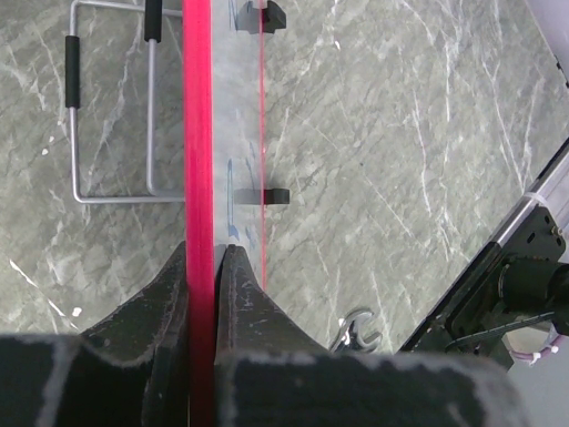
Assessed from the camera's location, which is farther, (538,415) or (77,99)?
(538,415)

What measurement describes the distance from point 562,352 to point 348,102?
0.434 meters

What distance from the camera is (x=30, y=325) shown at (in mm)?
332

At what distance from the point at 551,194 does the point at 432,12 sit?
0.272m

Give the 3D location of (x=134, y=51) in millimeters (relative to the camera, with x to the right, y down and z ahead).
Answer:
(-118, -127, 361)

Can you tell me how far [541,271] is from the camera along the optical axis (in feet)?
1.720

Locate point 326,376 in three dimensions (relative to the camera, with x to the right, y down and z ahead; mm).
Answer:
(3, 11, 34)

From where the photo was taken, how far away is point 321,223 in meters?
0.454

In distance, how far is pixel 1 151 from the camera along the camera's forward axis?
0.317 metres

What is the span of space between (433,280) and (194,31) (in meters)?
0.473

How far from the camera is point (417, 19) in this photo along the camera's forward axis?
1.655 feet

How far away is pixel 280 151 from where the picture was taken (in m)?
0.430

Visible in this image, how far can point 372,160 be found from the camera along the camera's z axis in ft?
1.578

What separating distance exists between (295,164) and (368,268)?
0.130 metres

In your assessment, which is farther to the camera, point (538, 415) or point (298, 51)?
point (538, 415)

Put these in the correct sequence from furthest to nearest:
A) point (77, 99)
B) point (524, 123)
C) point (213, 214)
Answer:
point (524, 123) → point (77, 99) → point (213, 214)

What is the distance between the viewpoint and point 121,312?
8.9 cm
